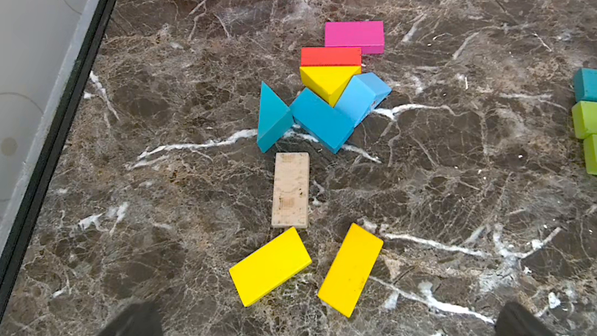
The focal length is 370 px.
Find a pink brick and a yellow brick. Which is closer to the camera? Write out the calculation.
Pink brick: pixel (344, 33), depth ~ 37.7 cm
Yellow brick: pixel (278, 259), depth ~ 29.4 cm
Compare the depths: 29.4 < 37.7
Closer to the camera: yellow brick
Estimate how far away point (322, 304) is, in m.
0.29
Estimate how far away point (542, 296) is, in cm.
28.6
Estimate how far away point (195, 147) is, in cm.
35.1
